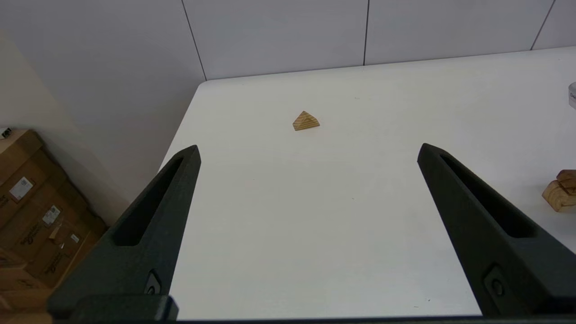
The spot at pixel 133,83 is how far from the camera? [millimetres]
~727 mm.
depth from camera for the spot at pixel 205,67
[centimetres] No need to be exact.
~70 cm.
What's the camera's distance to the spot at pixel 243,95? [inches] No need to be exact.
~25 in.
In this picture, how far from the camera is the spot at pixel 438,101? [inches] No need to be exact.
~23 in.
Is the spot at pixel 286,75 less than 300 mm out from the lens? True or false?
False.
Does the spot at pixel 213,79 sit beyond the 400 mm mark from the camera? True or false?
True.
